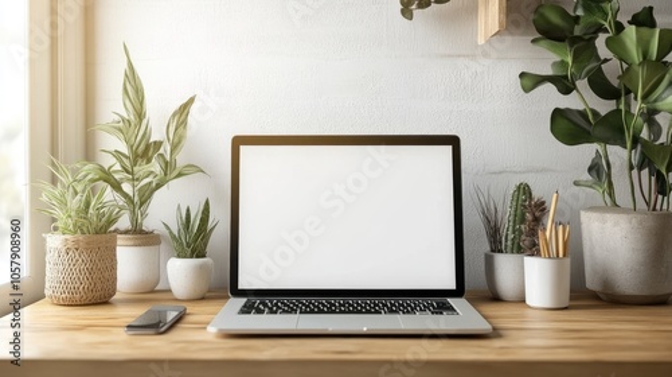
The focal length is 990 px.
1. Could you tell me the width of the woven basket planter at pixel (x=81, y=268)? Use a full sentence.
The true width of the woven basket planter at pixel (x=81, y=268) is 0.4 feet.
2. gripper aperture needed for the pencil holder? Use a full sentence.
The breadth of the pencil holder is about 0.2 feet.
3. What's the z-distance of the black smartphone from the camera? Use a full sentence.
The distance between the camera and the black smartphone comes out to 4.1 feet.
